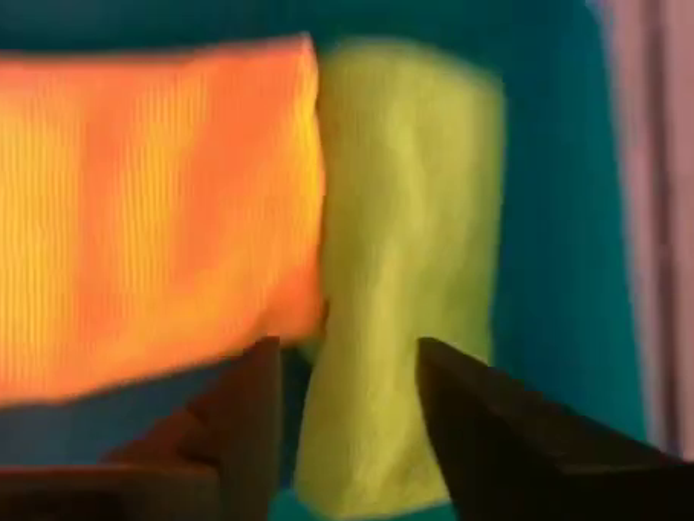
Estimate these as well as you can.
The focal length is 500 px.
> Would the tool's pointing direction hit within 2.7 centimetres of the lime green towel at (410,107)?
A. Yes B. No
B
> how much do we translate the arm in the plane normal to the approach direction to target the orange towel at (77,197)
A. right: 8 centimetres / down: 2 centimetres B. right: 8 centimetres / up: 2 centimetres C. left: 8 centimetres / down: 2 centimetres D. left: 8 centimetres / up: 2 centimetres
D
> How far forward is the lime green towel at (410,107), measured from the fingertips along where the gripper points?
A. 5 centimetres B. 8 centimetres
B
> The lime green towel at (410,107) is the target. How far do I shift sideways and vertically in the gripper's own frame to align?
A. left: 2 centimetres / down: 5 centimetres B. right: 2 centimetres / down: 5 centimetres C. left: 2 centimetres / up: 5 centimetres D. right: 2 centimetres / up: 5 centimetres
D
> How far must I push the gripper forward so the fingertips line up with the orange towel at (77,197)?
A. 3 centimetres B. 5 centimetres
B
